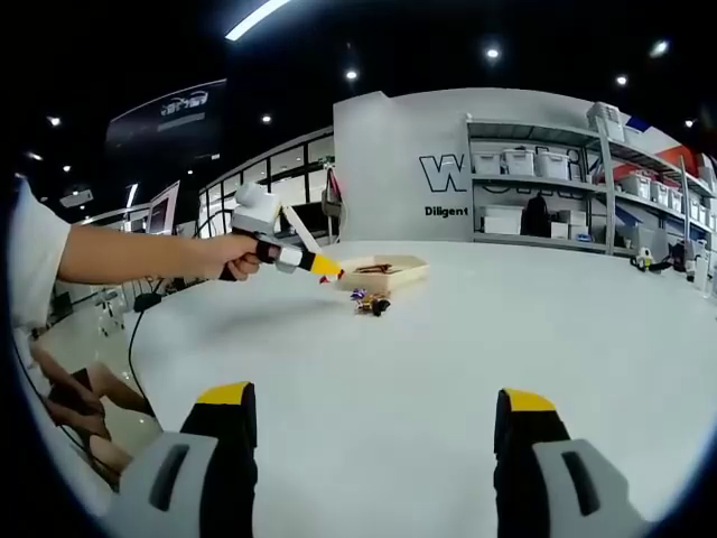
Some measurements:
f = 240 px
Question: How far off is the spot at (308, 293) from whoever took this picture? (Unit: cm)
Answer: roughly 47.1 cm

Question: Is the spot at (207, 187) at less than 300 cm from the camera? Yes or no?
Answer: no

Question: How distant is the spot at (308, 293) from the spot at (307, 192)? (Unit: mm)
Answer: roughly 3557 mm

